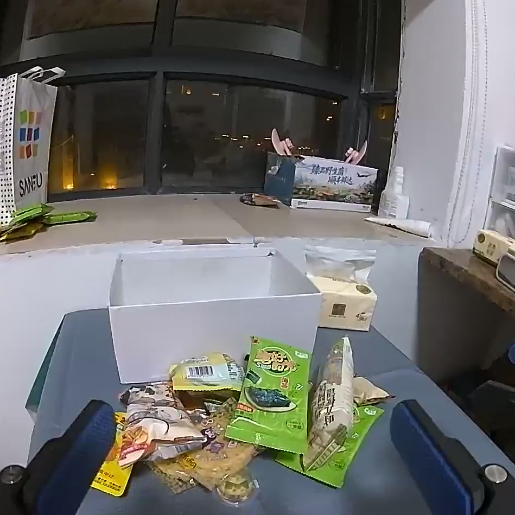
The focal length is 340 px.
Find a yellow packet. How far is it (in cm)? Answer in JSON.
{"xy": [112, 479], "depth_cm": 27.7}
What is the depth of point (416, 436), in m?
0.09
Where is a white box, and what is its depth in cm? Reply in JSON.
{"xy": [181, 303], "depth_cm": 39.4}
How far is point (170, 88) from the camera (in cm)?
90.3
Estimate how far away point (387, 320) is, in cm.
86.9
